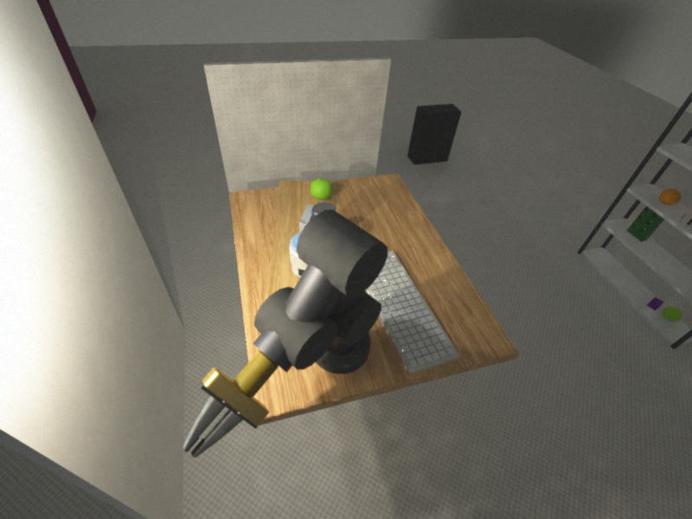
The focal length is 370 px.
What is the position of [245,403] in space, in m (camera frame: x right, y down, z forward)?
(-0.168, 0.240, 0.614)

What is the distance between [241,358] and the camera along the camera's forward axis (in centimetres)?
161.3

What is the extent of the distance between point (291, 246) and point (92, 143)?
593 millimetres

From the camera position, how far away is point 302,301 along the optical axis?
61.0 centimetres

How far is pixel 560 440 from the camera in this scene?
57.07 inches

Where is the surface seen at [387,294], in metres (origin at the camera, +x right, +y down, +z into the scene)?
(0.105, 0.089, 0.941)

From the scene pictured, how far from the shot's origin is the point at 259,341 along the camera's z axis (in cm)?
63.2

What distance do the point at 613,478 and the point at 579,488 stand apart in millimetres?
147

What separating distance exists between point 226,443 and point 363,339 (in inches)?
34.96

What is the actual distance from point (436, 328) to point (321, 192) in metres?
0.569

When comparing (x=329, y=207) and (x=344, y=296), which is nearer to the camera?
(x=344, y=296)

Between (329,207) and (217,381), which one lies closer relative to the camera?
(217,381)

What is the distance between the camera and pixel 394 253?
1051 millimetres

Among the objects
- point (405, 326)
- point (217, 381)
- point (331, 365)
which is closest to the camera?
point (217, 381)

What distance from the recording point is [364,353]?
799mm

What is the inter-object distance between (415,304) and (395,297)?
53 mm

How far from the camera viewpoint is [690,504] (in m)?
1.320

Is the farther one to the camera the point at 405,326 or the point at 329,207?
the point at 329,207

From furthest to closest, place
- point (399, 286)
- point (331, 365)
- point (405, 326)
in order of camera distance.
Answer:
point (399, 286) > point (405, 326) > point (331, 365)

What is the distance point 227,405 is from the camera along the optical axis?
607 mm

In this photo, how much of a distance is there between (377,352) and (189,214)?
5.971ft

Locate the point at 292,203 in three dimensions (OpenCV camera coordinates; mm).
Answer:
(-174, -183, 1207)

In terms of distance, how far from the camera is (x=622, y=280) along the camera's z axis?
81.34 inches
